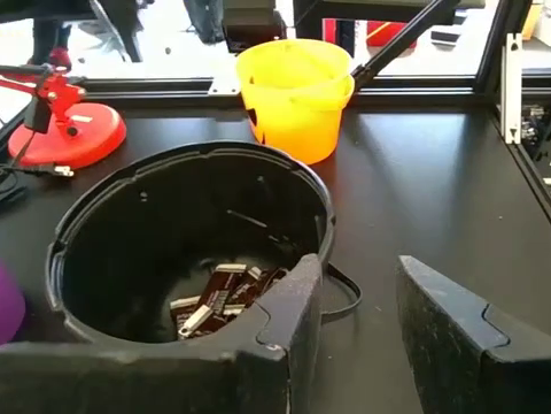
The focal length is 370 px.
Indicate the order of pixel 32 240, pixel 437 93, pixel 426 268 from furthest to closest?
1. pixel 437 93
2. pixel 32 240
3. pixel 426 268

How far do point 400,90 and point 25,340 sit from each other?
57.2 cm

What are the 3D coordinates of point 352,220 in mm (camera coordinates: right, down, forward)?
(88, 15, 414)

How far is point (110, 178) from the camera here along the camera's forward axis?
281 mm

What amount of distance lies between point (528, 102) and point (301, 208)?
477mm

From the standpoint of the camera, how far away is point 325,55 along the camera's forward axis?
489 mm

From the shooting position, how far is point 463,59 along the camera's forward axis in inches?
96.65

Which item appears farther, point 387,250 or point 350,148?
point 350,148

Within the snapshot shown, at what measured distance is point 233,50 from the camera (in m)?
0.56

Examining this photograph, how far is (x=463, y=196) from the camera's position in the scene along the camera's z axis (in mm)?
425

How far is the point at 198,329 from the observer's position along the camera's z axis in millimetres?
320

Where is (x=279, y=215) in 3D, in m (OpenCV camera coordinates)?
(0.005, 0.008, 0.333)

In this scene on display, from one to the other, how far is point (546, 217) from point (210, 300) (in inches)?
14.68

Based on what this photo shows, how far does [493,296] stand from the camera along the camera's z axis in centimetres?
32.9

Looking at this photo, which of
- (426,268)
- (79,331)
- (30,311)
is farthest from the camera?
(30,311)

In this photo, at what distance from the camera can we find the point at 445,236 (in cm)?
38.4

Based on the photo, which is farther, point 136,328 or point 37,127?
point 37,127

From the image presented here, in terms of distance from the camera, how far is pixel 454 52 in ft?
8.36

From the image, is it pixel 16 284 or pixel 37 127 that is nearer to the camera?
pixel 16 284

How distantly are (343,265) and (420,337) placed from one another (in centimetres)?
29.6

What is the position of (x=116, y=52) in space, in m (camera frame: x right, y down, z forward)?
(-0.956, -0.937, 2.358)

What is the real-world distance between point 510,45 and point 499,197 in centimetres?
23.2

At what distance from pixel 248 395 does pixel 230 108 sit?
59.7 cm
